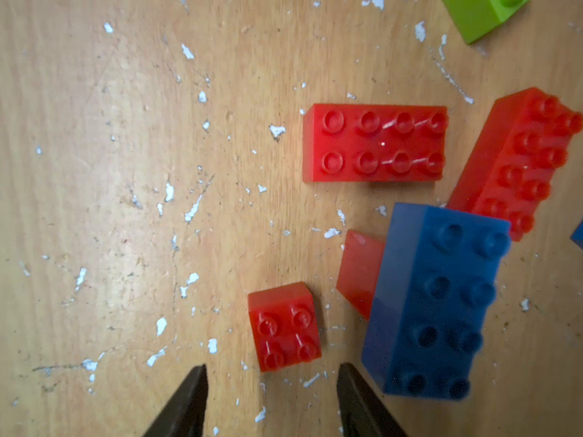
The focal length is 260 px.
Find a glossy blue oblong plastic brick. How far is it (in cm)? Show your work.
Pixel: (446, 248)
Opposite edges: (415, 396), (454, 210)
Size in the image = sqrt((454 - 415)^2 + (396 - 210)^2) = 190 px
True size: about 6.1 cm
Depth = focal length * true size / size in the image = 260 * 6.1 / 190 = 8.3 cm
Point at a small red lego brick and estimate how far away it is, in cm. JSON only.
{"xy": [363, 143], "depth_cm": 11.6}
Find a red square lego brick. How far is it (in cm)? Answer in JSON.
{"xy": [518, 154], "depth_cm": 12.5}
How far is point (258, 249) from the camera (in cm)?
13.8
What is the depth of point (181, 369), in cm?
14.3
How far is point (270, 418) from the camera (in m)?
0.153
